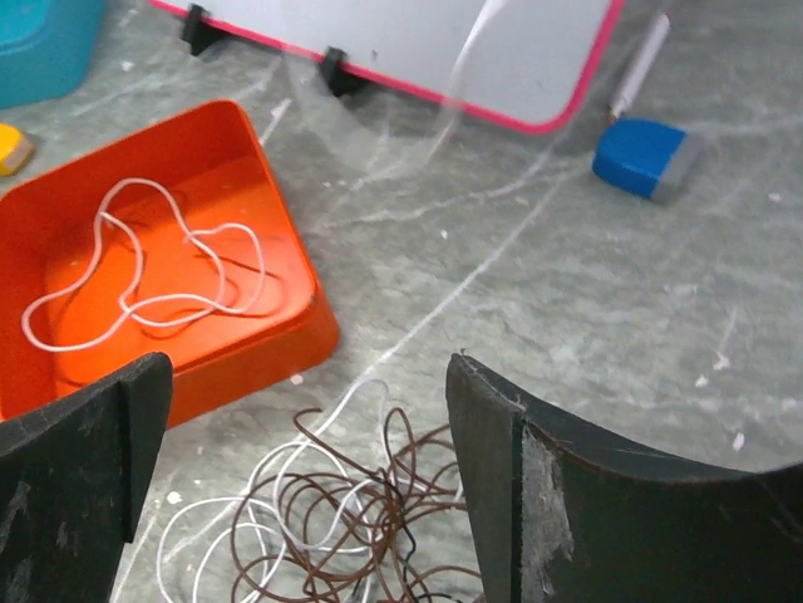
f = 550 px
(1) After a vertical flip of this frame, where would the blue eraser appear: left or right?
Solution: Right
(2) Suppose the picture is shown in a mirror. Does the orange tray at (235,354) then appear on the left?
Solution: No
